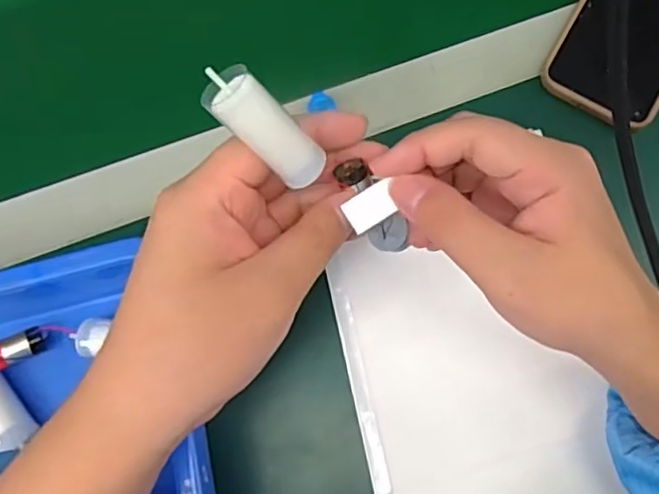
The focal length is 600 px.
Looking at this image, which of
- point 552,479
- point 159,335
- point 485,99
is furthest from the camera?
point 485,99

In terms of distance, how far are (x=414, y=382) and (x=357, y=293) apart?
6.0 cm

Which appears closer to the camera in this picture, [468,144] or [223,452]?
[468,144]

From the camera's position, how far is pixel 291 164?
24.0 cm

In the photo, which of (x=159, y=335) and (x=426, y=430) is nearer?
(x=159, y=335)

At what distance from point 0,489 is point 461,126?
8.38 inches

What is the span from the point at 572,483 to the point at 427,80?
0.255 metres

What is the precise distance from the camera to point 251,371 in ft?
0.826

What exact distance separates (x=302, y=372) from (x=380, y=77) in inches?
7.40

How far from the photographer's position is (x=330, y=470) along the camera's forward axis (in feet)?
1.149

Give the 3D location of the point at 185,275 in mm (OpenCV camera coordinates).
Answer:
(-51, 10, 232)

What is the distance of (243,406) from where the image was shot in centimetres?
36.0

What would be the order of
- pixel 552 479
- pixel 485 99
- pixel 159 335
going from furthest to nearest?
pixel 485 99 → pixel 552 479 → pixel 159 335

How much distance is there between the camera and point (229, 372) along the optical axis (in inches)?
9.65

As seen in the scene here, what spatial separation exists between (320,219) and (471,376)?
15.2cm

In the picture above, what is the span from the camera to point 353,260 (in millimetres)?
361

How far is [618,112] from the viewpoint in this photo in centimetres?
35.6

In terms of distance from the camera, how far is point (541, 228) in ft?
0.773

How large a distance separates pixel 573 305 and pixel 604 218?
3.8 centimetres

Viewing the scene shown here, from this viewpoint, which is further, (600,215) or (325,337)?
(325,337)

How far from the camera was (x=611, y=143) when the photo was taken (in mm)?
358

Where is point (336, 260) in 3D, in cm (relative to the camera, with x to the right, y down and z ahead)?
(0.6, 0.7, 36.4)

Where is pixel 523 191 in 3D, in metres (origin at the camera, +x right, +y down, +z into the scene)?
(0.079, -0.023, 0.238)
